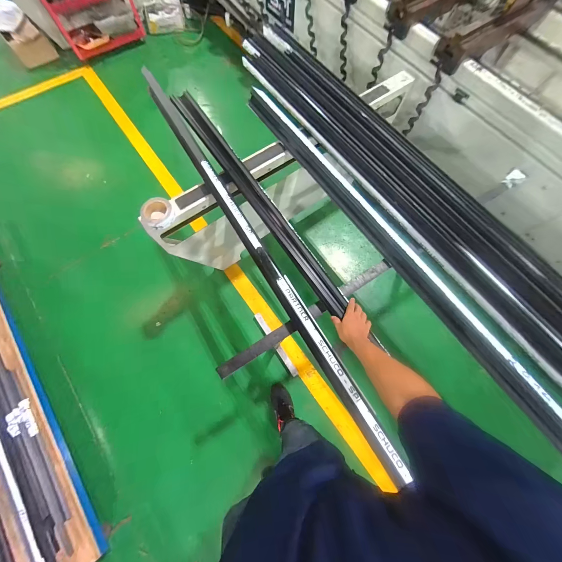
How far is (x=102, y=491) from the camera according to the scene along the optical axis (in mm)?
1322

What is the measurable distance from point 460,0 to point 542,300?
6.860 feet

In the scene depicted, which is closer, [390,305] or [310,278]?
[310,278]

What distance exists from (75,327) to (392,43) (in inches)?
109.11

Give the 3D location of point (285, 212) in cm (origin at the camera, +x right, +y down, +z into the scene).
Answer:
(3.3, -45.8, 157.3)

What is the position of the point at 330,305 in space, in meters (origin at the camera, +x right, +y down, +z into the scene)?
(0.166, 0.081, 0.795)

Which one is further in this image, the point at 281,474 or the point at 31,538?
the point at 31,538

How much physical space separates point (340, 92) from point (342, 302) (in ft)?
3.463

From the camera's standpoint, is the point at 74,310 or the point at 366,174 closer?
the point at 366,174

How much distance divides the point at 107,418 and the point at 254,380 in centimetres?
92.2

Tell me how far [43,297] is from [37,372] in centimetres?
56.3

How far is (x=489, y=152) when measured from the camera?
130.3 centimetres

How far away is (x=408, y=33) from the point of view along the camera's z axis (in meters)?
1.322

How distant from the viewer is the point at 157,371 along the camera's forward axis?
1.559m

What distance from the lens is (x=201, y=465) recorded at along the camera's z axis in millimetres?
1352

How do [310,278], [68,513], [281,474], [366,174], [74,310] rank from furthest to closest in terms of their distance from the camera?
[74,310] → [68,513] → [366,174] → [310,278] → [281,474]

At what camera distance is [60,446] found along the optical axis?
50.19 inches

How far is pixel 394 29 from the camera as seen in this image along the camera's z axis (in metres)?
1.353

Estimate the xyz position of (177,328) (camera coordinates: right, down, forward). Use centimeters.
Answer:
(-70.7, 32.4, 162.1)

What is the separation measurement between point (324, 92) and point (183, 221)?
0.934m

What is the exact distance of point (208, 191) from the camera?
3.185 feet

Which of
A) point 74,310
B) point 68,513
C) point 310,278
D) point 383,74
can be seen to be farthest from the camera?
point 74,310

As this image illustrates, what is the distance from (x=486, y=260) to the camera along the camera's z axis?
33.66 inches
